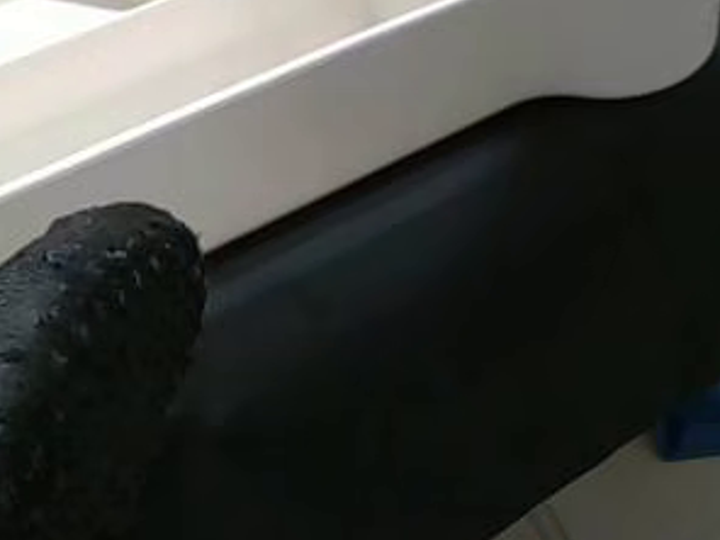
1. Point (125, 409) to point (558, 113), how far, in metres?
0.185m
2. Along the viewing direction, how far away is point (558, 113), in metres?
0.247m
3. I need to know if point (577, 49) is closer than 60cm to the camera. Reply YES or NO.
YES
